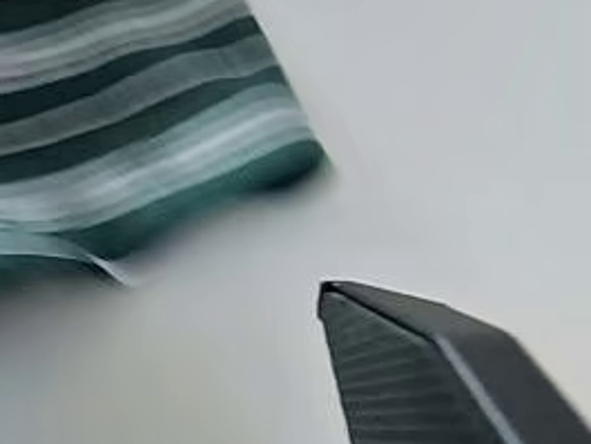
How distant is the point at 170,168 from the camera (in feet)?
0.426

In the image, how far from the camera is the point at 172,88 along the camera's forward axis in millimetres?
141

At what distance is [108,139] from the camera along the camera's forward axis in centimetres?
13.1

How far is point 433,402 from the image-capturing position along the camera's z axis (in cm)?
7.3

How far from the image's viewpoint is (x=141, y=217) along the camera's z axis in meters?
0.123

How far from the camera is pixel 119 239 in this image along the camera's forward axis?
12.0 cm

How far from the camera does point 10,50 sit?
0.431ft

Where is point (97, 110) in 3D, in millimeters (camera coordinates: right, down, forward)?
(-40, -23, 133)

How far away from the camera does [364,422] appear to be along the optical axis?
9.4cm

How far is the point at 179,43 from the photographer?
0.147 metres
